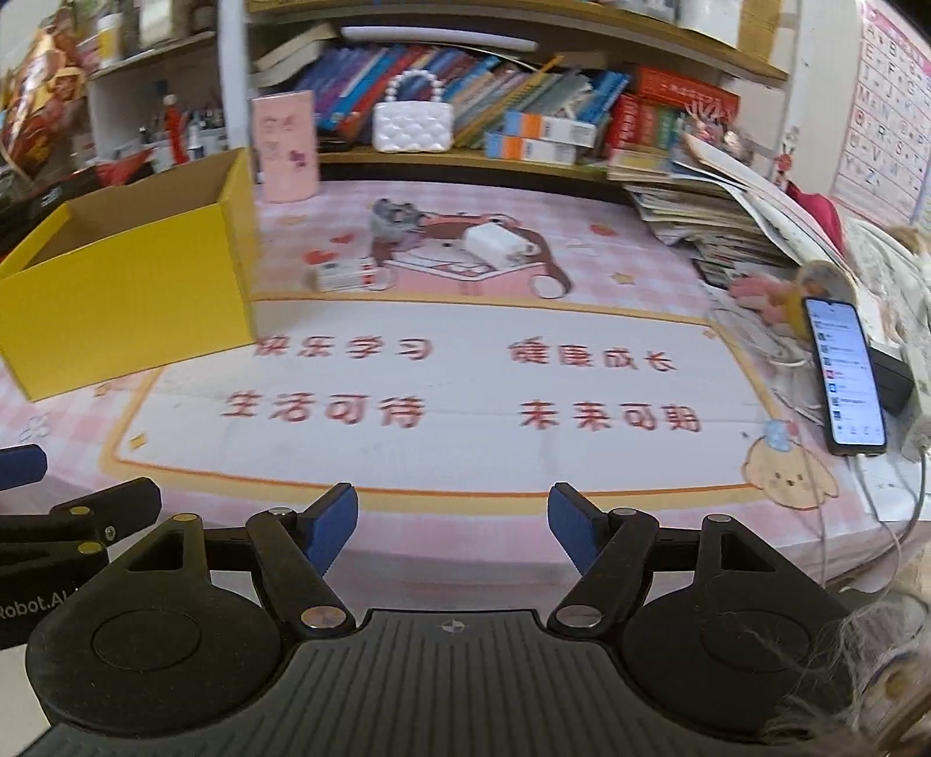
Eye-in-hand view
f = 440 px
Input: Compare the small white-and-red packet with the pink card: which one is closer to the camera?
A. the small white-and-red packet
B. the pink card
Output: A
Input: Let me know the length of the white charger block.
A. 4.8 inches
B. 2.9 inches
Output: B
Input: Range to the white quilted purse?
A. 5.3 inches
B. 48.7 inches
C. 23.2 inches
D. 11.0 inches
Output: C
